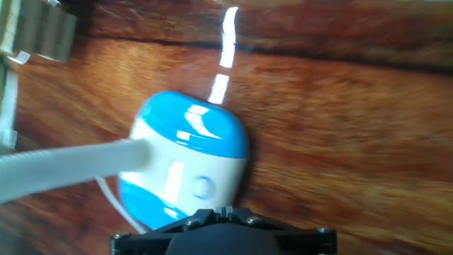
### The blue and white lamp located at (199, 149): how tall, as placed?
3.6 centimeters

